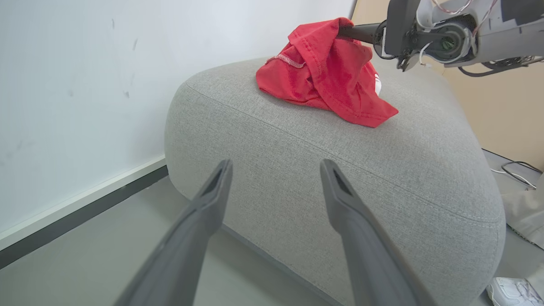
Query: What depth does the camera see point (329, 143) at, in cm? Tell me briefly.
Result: The camera is separated from point (329, 143) by 28.8 centimeters.
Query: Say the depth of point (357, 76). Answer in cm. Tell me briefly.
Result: The range from the camera to point (357, 76) is 30.9 centimeters.
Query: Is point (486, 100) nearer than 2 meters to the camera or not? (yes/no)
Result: yes
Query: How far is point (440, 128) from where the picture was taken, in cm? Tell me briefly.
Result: Looking through the camera, point (440, 128) is about 33.9 centimeters away.
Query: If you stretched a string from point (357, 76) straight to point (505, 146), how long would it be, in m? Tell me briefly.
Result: The distance of point (357, 76) from point (505, 146) is about 1.584 meters.
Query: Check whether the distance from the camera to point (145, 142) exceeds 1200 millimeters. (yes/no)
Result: no
